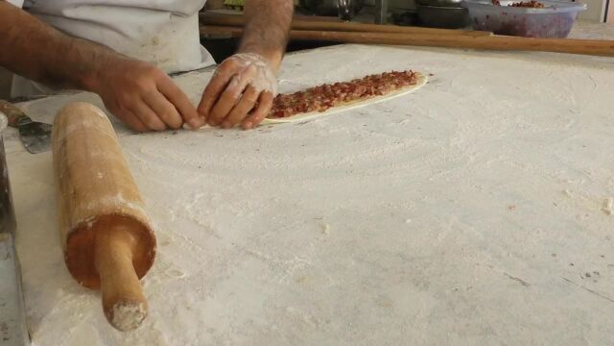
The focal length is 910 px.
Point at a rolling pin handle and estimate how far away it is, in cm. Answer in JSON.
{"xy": [119, 279], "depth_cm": 86.3}
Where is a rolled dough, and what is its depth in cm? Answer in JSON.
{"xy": [349, 104], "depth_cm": 139.2}
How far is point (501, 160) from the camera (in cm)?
119.7
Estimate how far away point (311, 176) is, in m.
1.158
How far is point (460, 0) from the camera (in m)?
1.964
